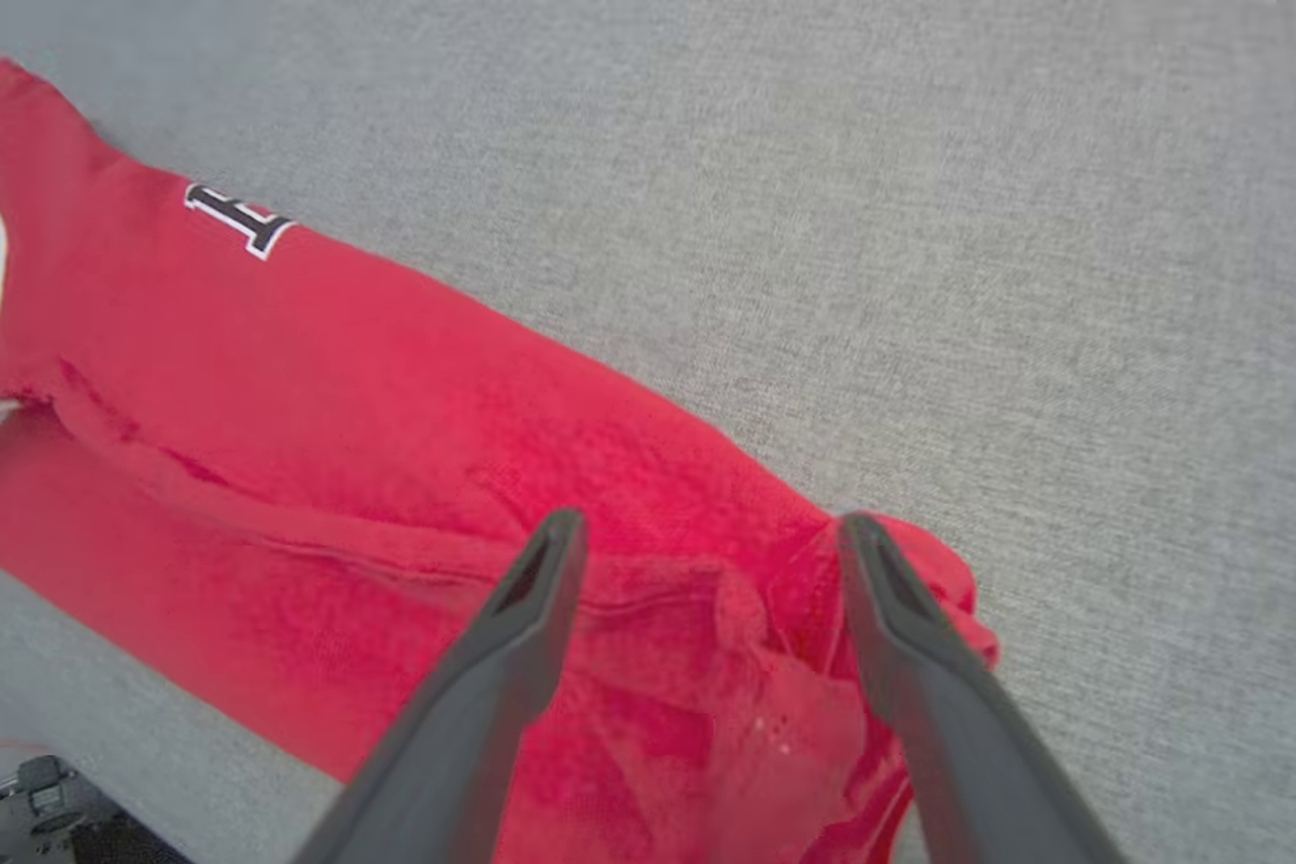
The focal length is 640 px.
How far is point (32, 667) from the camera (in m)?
0.213
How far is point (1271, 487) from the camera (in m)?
0.138
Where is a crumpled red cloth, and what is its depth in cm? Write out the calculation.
Position in the image: (376, 418)
Opposite edges: (273, 742), (524, 328)
Size in the image = sqrt((524 - 273)^2 + (742 - 328)^2) = 484 px
True size ≈ 13.3 cm
Depth = focal length * true size / size in the image = 640 * 13.3 / 484 = 17.6 cm
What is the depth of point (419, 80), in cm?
23.4
